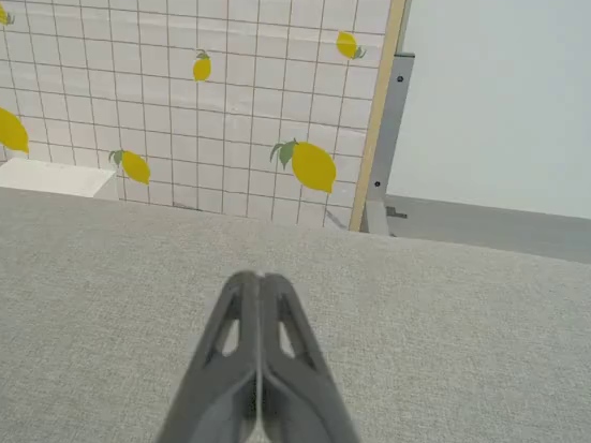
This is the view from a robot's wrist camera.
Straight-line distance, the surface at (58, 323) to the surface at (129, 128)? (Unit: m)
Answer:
0.689
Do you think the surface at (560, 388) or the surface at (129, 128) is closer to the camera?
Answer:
surface at (560, 388)
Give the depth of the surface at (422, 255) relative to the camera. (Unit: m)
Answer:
0.441
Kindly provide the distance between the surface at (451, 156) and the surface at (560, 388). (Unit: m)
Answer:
0.820
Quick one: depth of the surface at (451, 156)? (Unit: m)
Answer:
1.097
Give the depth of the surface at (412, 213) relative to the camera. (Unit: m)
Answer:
1.183
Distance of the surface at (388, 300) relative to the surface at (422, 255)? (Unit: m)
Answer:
0.081
